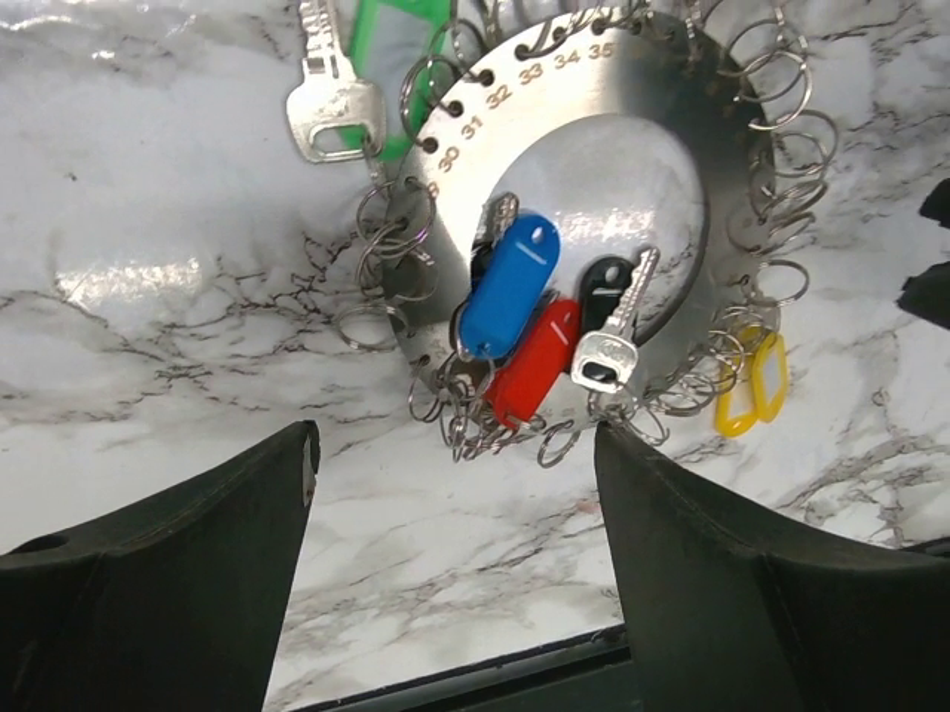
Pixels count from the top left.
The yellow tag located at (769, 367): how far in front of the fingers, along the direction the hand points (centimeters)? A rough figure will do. 7 cm
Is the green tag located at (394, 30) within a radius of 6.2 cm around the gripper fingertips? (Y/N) N
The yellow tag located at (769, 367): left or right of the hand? right
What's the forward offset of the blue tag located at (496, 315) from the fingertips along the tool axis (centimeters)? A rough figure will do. 5 cm
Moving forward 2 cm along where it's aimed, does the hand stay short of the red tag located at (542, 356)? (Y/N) Y
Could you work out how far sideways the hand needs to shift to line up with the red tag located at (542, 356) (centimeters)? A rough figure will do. 3 cm to the right
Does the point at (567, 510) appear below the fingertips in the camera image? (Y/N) Y
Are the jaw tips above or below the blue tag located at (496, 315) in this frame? below
